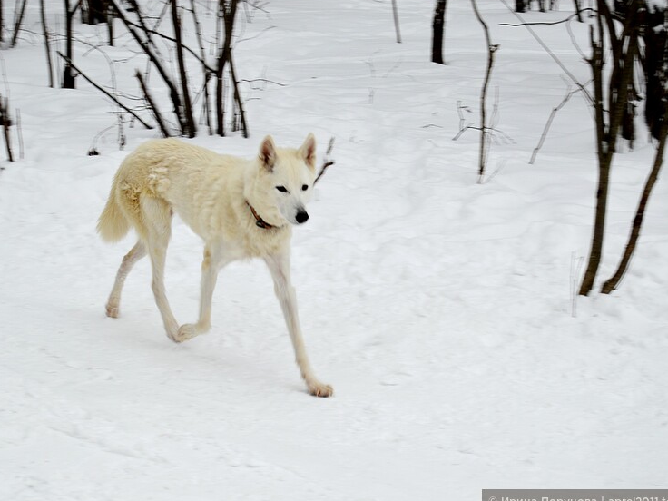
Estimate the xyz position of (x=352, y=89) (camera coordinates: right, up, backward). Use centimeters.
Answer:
(29, 250, -2150)

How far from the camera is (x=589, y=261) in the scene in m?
10.4

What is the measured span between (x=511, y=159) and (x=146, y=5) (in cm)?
1739

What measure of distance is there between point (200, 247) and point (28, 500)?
7.41 m

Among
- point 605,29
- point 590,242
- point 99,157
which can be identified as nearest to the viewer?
point 590,242

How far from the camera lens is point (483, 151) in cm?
1417

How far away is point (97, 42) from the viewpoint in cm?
2597

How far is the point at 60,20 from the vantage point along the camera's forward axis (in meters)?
29.4

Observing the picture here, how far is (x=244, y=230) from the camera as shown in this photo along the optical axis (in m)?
8.86

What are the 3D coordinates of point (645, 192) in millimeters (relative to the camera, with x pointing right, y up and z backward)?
(2253, 417, -10012)

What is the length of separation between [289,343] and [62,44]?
16565 mm

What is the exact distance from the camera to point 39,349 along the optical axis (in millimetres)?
8950

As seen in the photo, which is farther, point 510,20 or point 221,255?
point 510,20

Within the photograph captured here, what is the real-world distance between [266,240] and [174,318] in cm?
169

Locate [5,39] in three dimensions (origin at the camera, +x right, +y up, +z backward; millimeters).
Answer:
(-6164, 3964, -26000)

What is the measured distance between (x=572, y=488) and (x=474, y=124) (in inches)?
467

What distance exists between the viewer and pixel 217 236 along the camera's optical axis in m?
9.13

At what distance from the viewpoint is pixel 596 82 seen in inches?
396

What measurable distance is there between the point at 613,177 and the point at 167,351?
6215 millimetres

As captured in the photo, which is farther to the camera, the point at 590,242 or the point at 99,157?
the point at 99,157

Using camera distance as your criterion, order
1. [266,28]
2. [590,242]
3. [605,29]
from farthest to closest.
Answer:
1. [266,28]
2. [605,29]
3. [590,242]

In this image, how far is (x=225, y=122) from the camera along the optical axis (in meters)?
18.2

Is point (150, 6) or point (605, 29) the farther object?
point (150, 6)
